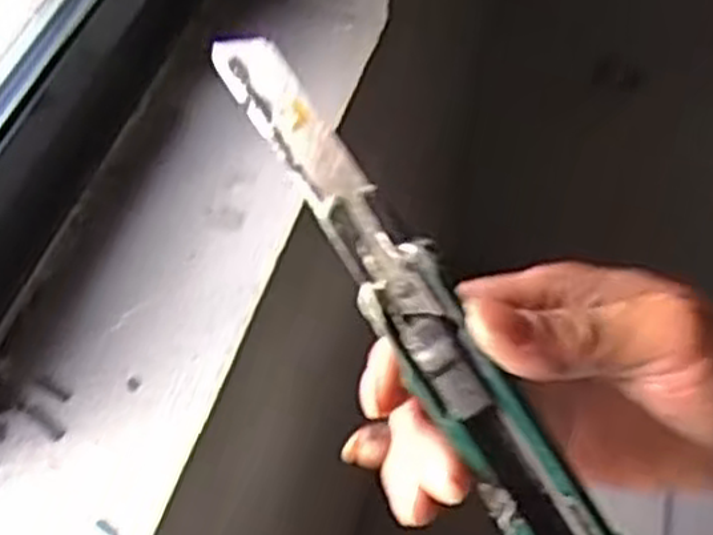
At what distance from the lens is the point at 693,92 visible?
29.28 inches

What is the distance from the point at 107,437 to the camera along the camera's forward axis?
30.47 inches

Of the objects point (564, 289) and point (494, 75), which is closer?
point (564, 289)

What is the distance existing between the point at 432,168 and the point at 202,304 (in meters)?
0.26

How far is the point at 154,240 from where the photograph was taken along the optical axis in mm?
878

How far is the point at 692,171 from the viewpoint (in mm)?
834

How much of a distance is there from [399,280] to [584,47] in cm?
51.1

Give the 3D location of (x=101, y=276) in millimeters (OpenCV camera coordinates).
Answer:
(-223, 8, 852)

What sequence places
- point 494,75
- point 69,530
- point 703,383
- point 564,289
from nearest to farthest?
1. point 703,383
2. point 564,289
3. point 69,530
4. point 494,75

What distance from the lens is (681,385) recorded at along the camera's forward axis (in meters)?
0.28

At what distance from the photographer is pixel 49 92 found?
831mm

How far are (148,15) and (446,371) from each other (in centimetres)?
74.0

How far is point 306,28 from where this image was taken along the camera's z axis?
3.482 ft

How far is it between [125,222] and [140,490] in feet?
0.85

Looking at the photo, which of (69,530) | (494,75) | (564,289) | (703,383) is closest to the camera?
(703,383)

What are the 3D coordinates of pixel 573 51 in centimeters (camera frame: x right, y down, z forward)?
(17.0, -16.9, 74.2)

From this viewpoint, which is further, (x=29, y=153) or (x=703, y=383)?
(x=29, y=153)

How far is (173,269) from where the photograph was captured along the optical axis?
859 mm

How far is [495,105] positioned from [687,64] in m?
0.18

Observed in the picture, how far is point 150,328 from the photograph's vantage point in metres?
0.83

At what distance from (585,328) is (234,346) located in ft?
1.88

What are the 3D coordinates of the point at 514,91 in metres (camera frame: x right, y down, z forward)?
(0.135, -0.150, 0.813)

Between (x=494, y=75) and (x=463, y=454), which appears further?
(x=494, y=75)
